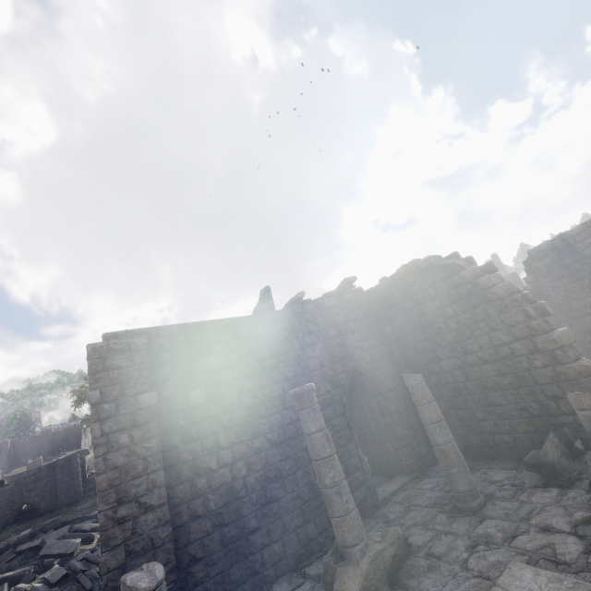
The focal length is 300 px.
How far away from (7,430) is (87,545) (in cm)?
6221

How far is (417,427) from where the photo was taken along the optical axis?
11.0 meters

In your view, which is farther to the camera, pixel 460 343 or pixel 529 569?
pixel 460 343

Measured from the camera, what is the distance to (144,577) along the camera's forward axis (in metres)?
4.28

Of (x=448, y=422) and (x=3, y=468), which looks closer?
(x=448, y=422)

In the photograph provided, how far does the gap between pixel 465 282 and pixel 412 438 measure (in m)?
5.85

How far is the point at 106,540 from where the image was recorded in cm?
603

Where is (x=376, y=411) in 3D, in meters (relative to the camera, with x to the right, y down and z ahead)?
(3.04, 4.36, 11.12)

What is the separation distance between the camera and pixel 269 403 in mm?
9000

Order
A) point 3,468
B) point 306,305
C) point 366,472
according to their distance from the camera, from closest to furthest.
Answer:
1. point 366,472
2. point 306,305
3. point 3,468

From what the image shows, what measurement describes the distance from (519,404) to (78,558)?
14.9m

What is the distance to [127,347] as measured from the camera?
7531 millimetres

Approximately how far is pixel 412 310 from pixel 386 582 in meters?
8.00

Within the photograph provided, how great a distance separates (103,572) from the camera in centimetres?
582

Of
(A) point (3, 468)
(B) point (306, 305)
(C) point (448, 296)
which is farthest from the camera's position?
(A) point (3, 468)

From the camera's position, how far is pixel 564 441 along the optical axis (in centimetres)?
753

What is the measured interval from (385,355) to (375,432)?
114 inches

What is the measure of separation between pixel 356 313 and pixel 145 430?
837 cm

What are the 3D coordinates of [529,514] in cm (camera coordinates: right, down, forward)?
(490, 459, 619)

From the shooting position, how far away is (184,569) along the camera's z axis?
6621 millimetres

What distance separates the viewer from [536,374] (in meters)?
8.10

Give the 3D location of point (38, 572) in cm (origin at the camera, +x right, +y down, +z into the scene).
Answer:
(-860, 925, 988)
